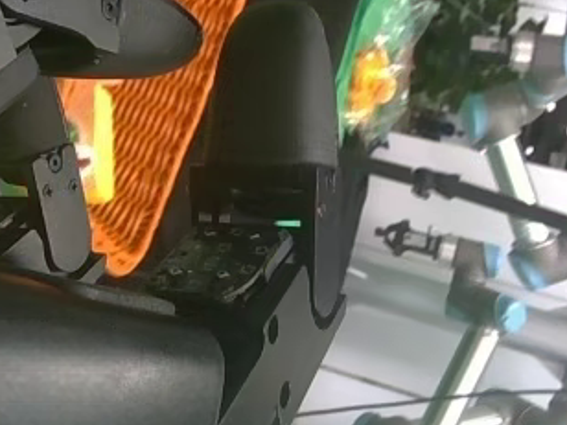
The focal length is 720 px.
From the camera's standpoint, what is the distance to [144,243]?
472 mm

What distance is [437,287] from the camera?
1.69m

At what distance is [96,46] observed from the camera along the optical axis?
13.2cm

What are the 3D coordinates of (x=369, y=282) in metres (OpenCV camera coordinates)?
(0.203, 0.165, 1.747)

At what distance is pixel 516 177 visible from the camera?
165.6 cm

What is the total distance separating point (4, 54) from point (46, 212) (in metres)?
0.07

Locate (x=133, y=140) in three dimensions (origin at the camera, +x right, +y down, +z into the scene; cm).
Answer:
(-10.3, -4.9, 48.4)

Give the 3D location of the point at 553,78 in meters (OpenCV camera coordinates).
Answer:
(0.510, -0.256, 1.370)

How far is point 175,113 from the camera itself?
499 mm

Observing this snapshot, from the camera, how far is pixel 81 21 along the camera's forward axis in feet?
0.41

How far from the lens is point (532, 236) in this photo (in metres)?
1.76

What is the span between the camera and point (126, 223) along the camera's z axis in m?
0.47

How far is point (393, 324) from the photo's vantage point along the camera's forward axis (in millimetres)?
1961
